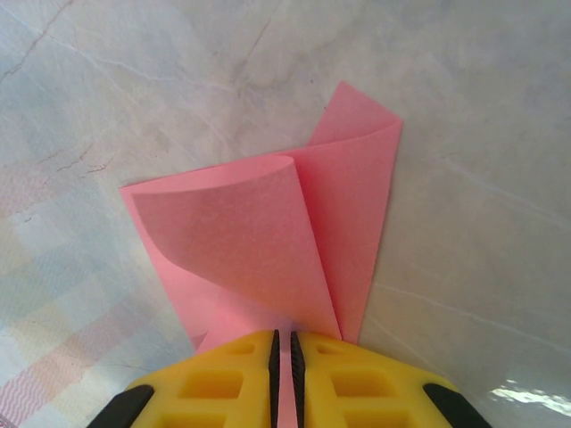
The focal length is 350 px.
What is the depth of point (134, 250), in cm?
11.5
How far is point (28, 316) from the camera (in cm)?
21.8
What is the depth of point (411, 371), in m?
0.067
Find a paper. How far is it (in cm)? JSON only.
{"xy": [260, 242], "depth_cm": 8.2}
